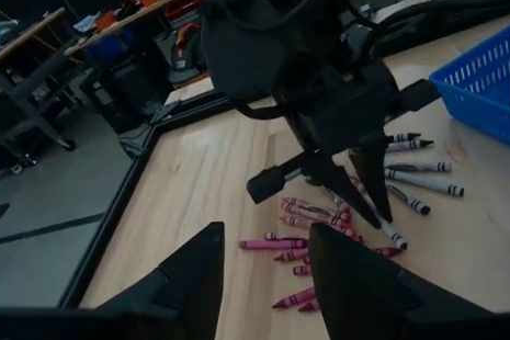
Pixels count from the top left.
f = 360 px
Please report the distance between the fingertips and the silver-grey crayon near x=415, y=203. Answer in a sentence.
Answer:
Measured at the fingertips, my distance to the silver-grey crayon near x=415, y=203 is 11.0in.
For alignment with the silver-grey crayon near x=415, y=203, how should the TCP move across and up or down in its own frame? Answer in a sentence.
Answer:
The in-plane displacement from the gripper axis to the silver-grey crayon near x=415, y=203 amounts to 6.2in to the right and 3.2in down.
